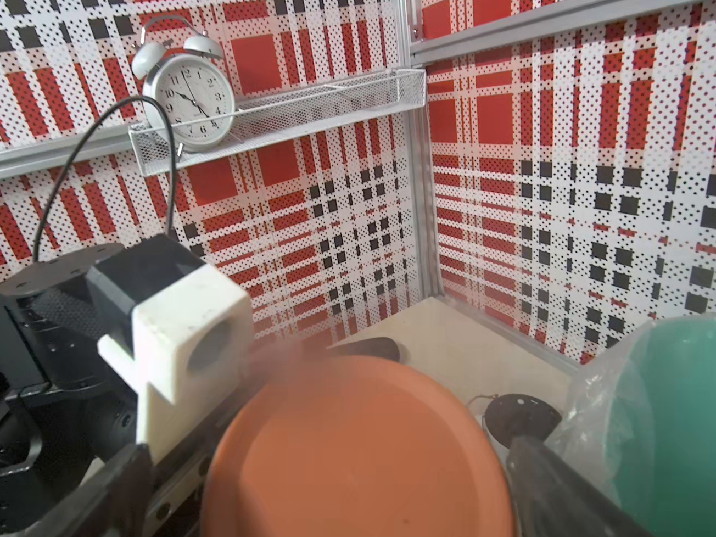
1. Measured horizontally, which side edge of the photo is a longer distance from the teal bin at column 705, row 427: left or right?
left
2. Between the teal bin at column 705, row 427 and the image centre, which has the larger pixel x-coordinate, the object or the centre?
the object
